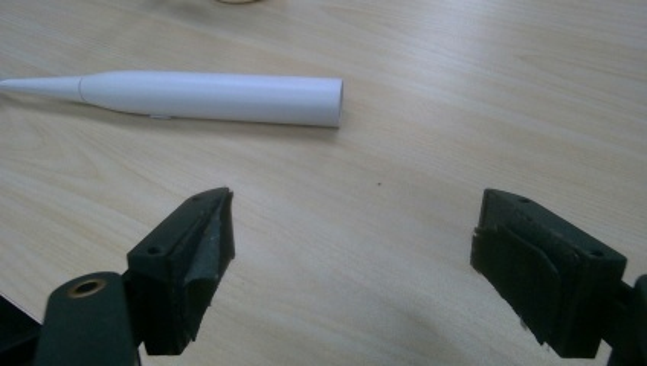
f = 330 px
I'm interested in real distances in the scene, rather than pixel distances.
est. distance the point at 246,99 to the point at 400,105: 3.5 in
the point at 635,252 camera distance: 5.6 in
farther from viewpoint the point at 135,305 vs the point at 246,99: the point at 246,99
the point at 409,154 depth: 6.9 in
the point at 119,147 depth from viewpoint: 7.3 in
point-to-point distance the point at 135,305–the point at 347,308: 3.5 in
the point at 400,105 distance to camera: 7.7 in
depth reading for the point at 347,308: 5.3 in
